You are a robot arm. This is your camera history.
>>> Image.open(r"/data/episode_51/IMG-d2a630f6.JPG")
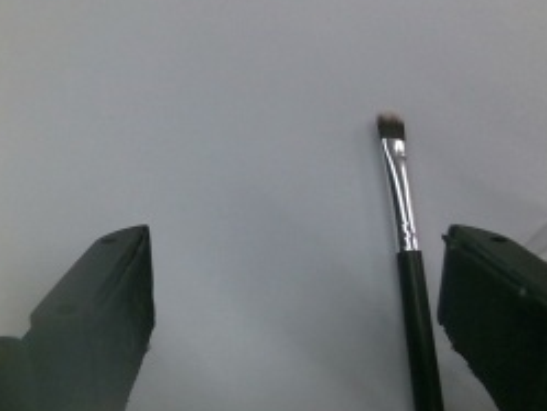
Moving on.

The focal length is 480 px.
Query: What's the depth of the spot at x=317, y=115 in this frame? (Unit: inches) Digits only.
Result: 6.7
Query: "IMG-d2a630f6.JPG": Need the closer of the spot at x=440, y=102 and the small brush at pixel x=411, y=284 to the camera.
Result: small brush at pixel x=411, y=284
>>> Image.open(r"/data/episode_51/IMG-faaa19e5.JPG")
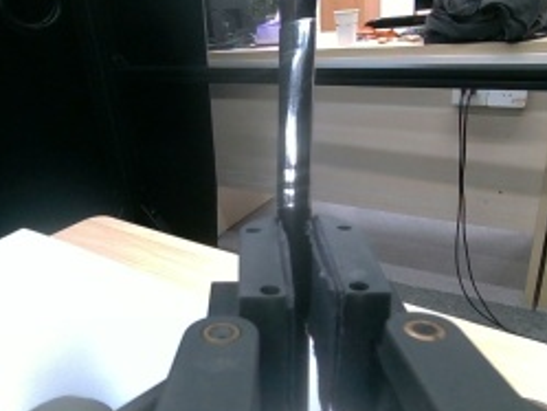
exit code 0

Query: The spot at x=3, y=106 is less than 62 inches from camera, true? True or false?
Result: true
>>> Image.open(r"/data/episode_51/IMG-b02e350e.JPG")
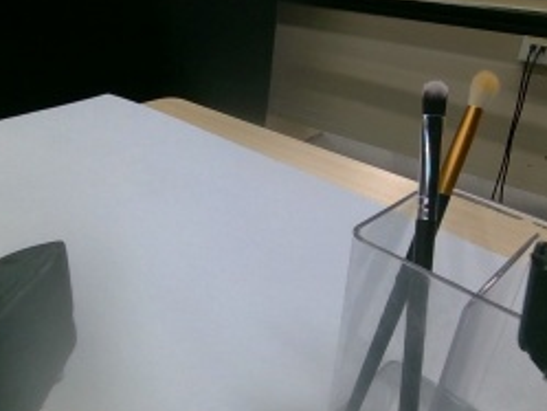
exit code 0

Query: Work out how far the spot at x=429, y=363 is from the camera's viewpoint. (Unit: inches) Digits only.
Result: 6.1
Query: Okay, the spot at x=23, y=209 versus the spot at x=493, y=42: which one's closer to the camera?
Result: spot at x=23, y=209
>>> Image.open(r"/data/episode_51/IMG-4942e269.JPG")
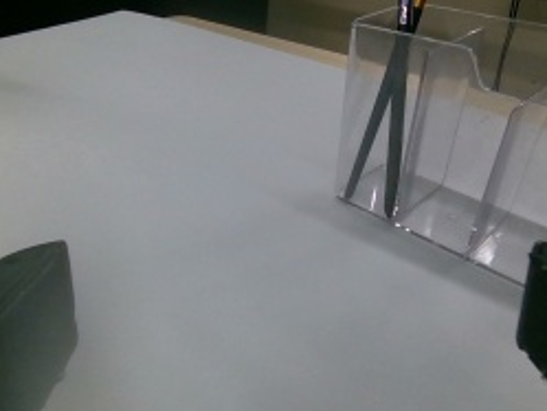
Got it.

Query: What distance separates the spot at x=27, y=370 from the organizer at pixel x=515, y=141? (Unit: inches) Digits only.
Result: 7.7
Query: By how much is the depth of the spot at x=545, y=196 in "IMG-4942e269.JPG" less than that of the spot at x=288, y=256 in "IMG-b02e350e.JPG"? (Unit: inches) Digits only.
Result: 4.8
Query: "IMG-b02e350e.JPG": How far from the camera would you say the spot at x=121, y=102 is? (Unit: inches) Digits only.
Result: 23.5
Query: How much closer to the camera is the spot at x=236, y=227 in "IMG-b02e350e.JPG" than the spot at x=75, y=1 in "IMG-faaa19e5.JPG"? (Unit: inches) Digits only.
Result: 39.5
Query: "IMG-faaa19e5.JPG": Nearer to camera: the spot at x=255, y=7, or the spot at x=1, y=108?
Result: spot at x=1, y=108
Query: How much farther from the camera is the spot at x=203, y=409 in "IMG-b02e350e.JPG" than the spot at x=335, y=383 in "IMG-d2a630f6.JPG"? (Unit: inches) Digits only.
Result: 3.1
